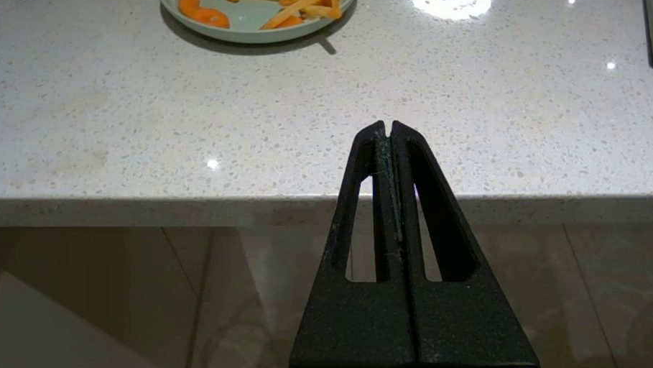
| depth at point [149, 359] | 79.5 cm. |
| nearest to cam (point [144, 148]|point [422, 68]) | Point [144, 148]. |
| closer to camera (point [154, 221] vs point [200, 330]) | Point [154, 221]. |
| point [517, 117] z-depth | 36.4 cm. |
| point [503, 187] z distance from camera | 32.1 cm. |
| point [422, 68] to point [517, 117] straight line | 9.1 cm. |
